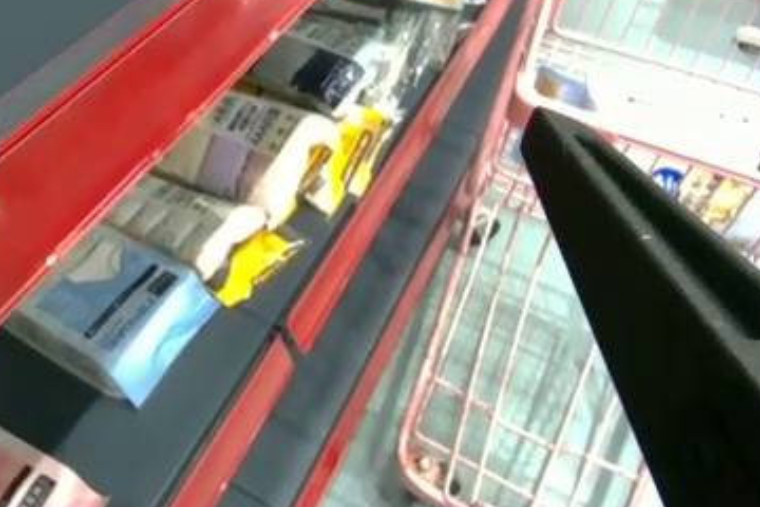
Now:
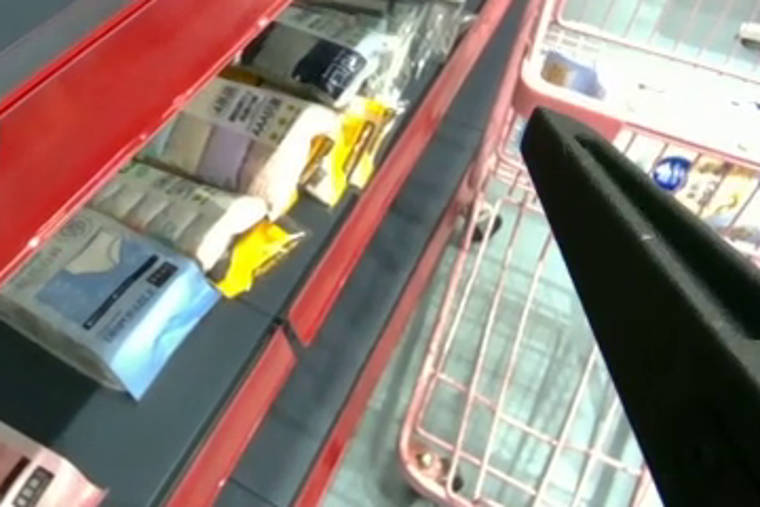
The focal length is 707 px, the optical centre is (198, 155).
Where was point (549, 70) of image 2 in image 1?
[542, 84]
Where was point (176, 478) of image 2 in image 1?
[177, 483]
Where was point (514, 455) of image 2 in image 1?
[510, 457]
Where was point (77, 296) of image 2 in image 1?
[78, 305]
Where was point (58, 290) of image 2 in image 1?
[59, 299]
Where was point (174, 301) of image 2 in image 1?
[174, 309]
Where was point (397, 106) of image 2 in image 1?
[395, 115]
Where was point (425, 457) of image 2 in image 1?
[423, 461]
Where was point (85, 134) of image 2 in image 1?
[89, 166]
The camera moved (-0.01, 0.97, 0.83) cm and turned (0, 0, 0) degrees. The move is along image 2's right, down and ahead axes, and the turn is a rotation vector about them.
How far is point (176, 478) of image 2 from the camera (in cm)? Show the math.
Match in image 1: (177, 483)
Lens distortion: small
Corrected for the turn = (177, 483) rotated by (0, 0, 0) degrees = (177, 483)
Shift in y = 483 − 478 = 5 px, too small to triangulate
Estimated depth ≈ 54.4 cm
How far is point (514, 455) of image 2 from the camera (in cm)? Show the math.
Match in image 1: (510, 457)
Lens distortion: small
Corrected for the turn = (510, 457) rotated by (0, 0, 0) degrees = (510, 457)
Shift in x = 510 − 514 = -4 px, too small to triangulate
Estimated depth ≈ 104.0 cm
